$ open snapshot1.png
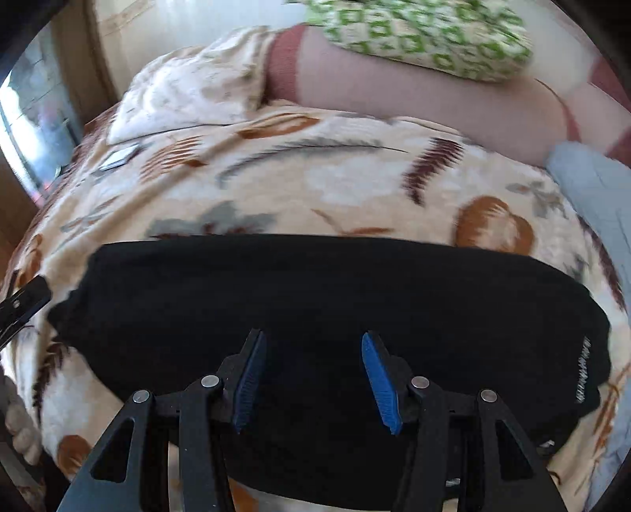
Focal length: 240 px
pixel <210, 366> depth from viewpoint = 12.9 centimeters
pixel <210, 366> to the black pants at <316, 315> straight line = 7.1 centimeters
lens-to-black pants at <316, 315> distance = 14.0 centimeters
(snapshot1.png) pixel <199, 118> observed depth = 36.2 centimeters
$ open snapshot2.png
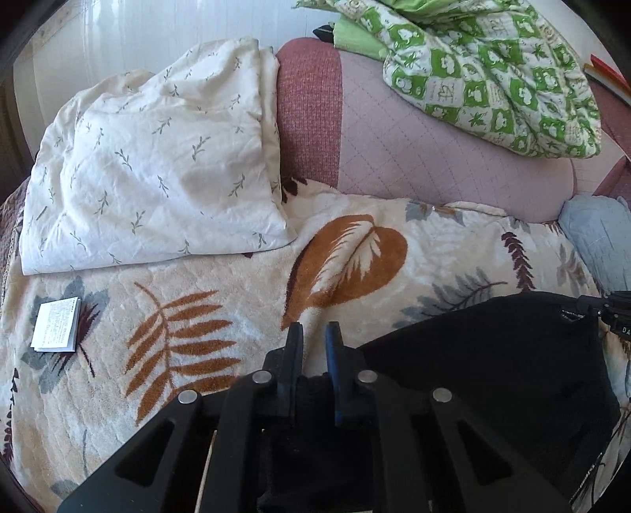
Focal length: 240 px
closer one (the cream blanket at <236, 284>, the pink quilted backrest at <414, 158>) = The cream blanket
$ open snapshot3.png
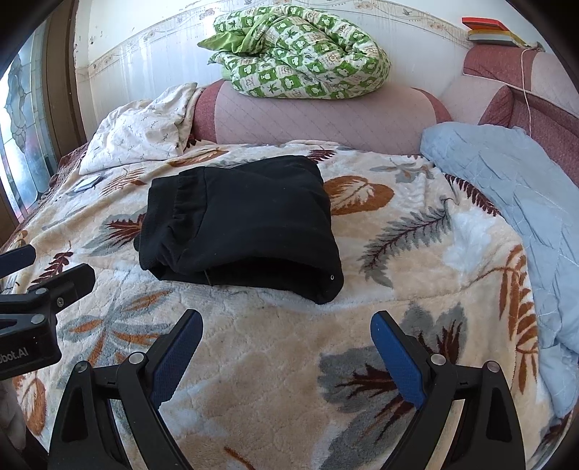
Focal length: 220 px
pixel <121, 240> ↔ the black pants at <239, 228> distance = 20.6 centimeters
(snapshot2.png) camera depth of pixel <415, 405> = 6.6 centimeters
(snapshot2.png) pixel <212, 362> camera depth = 16.9 centimeters
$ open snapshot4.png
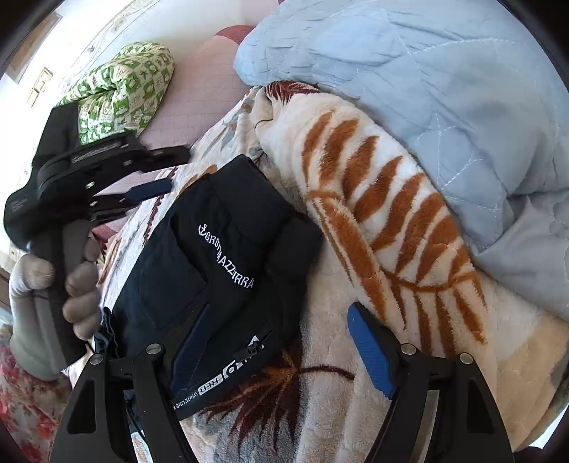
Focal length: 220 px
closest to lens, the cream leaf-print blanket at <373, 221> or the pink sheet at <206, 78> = The cream leaf-print blanket
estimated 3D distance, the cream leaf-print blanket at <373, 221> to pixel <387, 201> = 1.4 centimeters
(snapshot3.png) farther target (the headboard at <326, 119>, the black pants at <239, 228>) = The headboard
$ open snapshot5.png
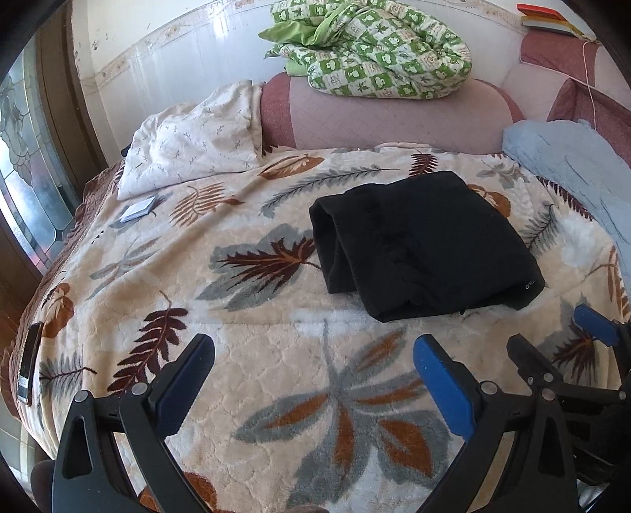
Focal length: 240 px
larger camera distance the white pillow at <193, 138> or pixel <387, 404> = The white pillow at <193, 138>
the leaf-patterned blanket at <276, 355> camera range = 18.9 centimeters
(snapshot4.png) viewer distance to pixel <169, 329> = 16.7 centimeters
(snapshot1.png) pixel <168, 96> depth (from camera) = 33.4 centimeters
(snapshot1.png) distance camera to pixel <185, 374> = 12.7 centimeters
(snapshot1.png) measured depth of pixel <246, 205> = 24.7 centimeters
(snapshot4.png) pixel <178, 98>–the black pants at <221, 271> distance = 49.4 centimeters
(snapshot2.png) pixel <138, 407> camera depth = 13.0 centimeters
